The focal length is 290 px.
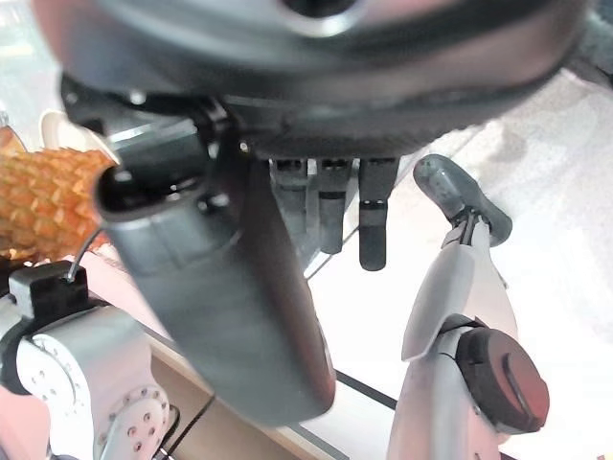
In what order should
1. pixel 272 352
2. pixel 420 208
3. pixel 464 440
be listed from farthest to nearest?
pixel 420 208
pixel 464 440
pixel 272 352

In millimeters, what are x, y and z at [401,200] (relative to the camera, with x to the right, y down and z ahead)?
(202, -82, 609)

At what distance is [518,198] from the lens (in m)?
0.51

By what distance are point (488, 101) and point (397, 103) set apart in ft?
0.05

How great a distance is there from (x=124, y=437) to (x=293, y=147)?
23.4 centimetres

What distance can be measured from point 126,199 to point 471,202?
0.59 metres

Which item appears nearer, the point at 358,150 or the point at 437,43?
the point at 437,43

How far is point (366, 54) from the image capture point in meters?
0.04

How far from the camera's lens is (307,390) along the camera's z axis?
70mm

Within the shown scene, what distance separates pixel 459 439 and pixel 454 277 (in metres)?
0.17

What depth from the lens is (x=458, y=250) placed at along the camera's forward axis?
415 millimetres

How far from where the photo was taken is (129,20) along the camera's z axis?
0.04 meters

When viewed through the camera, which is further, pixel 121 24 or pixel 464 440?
pixel 464 440

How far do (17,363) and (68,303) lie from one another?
0.05 meters

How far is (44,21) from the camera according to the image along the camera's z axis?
0.04 m

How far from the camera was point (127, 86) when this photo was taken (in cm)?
4.5

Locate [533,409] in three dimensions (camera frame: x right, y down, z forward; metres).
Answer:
(0.163, 0.122, 0.206)

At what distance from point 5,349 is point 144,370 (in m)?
0.09

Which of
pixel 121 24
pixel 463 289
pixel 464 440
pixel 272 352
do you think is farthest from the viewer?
pixel 463 289

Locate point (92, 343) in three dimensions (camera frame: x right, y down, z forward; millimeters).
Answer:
(-136, 66, 184)

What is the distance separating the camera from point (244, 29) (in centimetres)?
3.7

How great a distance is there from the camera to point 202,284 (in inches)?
1.99
